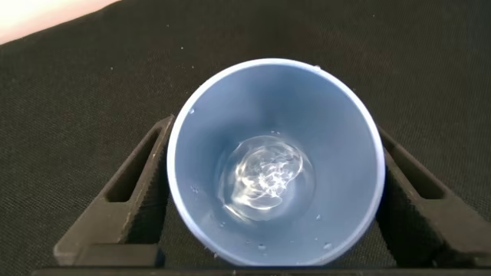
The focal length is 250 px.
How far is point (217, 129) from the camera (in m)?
0.115
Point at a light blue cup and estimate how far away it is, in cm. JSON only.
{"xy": [273, 106], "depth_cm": 11.7}
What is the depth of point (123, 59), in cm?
21.7
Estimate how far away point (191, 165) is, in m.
0.098
